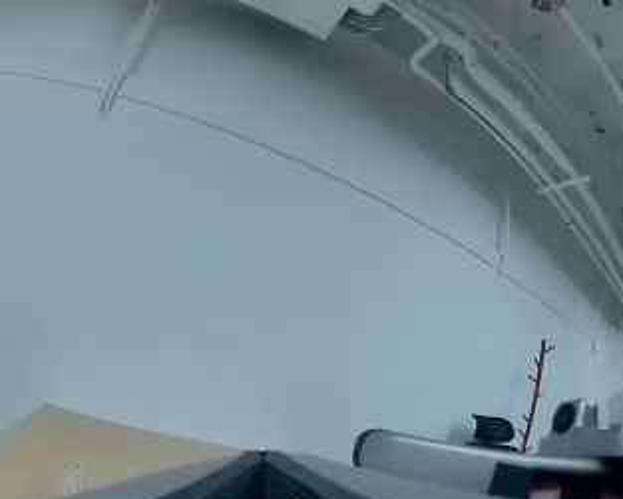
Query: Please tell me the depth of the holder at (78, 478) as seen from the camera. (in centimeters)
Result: The holder at (78, 478) sits about 46 centimeters away.
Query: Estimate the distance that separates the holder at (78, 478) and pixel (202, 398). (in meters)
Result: approx 0.59 meters
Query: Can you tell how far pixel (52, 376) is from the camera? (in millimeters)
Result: It's roughly 796 millimeters from the lens.
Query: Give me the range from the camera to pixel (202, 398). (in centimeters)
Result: About 103 centimeters from the camera.
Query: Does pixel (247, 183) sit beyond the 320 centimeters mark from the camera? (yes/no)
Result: No
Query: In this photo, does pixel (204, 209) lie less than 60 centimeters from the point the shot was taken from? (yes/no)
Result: No
